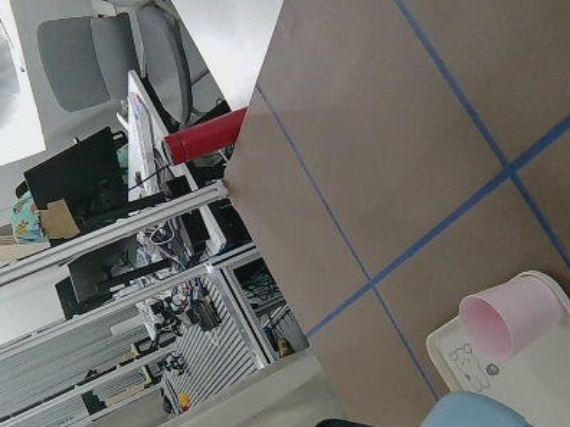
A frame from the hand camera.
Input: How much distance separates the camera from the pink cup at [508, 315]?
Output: about 66.0 cm
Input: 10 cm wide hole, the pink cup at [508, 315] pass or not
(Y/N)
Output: Y
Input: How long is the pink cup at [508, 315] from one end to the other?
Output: about 9.8 cm
